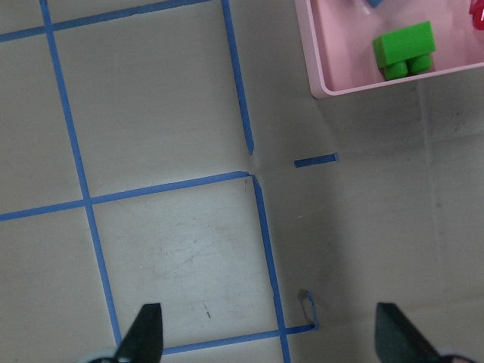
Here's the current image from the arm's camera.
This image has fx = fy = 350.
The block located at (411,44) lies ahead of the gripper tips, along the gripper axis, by 0.30 m.
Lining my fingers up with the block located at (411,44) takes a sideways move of 0.19 m right.
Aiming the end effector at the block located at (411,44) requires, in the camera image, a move up.
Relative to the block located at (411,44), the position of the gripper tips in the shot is lower.
